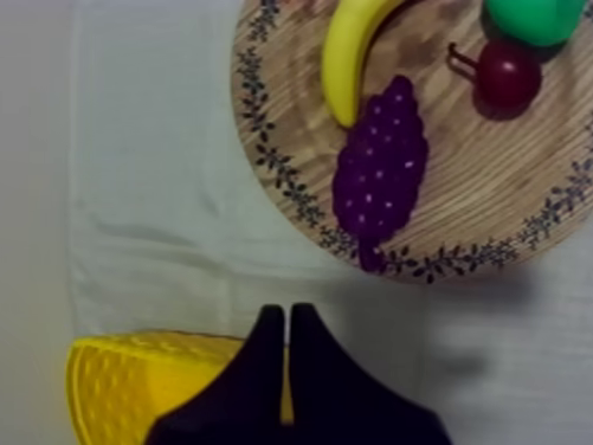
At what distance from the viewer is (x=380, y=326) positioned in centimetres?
37.3

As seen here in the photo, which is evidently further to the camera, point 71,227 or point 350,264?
point 71,227

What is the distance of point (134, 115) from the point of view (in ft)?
1.438

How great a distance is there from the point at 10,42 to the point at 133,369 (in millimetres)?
381

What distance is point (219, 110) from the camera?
0.402 meters

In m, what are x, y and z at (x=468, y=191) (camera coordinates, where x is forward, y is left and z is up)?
(0.330, -0.130, 0.024)

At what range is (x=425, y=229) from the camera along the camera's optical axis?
342 millimetres

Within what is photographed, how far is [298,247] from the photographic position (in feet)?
1.285

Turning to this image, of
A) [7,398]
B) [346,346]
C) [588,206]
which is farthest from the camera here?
[7,398]

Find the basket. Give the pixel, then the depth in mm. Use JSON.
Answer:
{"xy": [131, 378], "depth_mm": 451}

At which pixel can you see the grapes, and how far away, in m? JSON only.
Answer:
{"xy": [380, 172], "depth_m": 0.295}

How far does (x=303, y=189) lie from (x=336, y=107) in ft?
0.247

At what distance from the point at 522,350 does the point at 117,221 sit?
16.24 inches

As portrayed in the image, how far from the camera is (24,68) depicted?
0.414 metres

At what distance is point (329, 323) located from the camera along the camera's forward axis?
15.38 inches

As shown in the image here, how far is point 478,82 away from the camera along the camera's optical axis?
28.6 cm

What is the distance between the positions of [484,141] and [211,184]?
241 millimetres

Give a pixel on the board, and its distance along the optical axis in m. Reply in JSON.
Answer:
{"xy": [540, 154], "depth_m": 0.305}

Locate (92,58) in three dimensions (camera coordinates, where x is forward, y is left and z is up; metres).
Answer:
(0.451, 0.225, 0.184)

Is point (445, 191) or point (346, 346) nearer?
point (445, 191)
